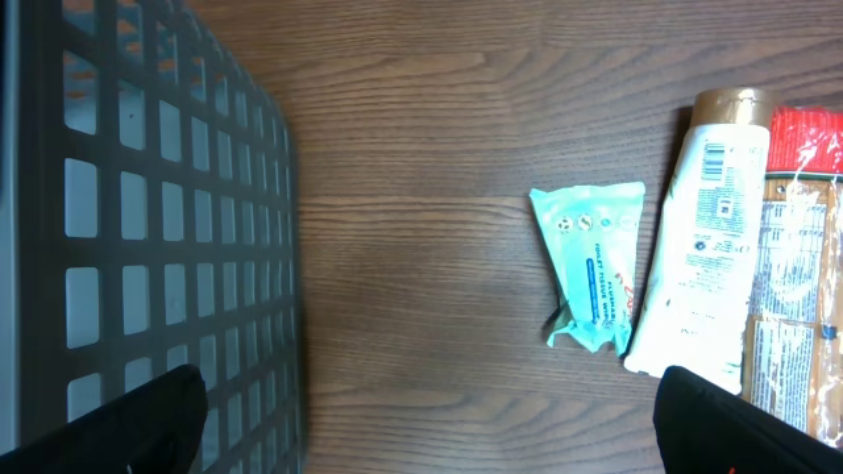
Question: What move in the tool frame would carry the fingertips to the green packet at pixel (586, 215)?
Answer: 121 mm right; 51 mm down; 220 mm forward.

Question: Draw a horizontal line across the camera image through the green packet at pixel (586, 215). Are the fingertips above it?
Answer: No.

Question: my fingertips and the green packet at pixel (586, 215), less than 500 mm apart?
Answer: Yes.

